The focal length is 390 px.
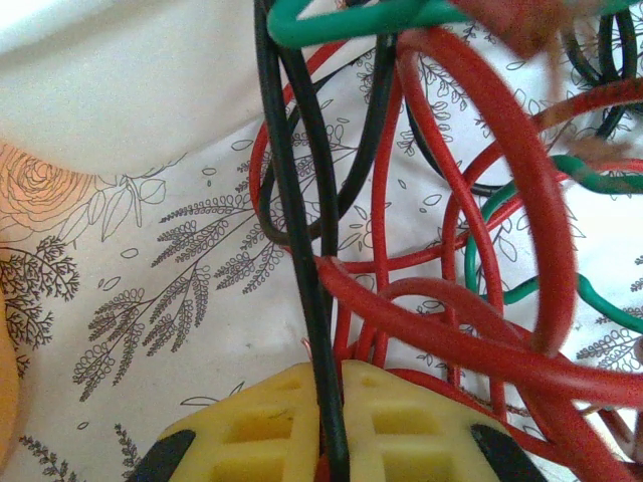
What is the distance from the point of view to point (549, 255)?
0.145ft

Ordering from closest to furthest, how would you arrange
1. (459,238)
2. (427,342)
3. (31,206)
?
(427,342) < (459,238) < (31,206)

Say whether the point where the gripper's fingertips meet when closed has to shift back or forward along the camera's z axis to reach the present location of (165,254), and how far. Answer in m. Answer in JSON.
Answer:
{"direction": "forward", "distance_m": 0.023}

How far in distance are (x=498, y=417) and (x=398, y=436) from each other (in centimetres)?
4.3

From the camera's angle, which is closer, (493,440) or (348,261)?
(493,440)

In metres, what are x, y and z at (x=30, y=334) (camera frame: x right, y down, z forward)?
(-0.088, 0.028, 0.116)

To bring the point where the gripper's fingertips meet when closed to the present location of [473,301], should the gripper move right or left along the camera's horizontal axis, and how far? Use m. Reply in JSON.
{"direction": "right", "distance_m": 0.023}

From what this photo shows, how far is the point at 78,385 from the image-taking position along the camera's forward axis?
11.0 cm

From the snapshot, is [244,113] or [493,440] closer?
[493,440]

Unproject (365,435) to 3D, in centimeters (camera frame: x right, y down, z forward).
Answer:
(0.6, 3.1, 6.2)

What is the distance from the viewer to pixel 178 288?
113mm

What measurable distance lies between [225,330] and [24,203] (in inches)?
3.28

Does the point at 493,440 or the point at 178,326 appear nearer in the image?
the point at 493,440

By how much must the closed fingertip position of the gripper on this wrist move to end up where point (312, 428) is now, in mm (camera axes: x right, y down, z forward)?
(-4, -3, -29)

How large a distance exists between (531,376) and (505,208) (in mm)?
67

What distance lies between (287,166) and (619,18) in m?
0.112

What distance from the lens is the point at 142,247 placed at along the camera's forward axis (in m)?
0.118

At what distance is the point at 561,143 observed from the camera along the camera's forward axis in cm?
10.7

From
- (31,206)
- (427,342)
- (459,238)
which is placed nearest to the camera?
(427,342)

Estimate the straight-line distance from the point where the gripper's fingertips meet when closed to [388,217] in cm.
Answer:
4.7

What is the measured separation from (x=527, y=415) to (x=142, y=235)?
0.381 feet

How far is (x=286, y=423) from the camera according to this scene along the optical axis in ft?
0.230

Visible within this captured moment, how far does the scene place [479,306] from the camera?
6.4 cm

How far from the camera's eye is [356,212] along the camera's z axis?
0.112 meters

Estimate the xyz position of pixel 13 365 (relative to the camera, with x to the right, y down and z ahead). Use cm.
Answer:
(-8.5, 3.4, 10.6)

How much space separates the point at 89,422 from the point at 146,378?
19 millimetres

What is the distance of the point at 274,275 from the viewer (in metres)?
0.110
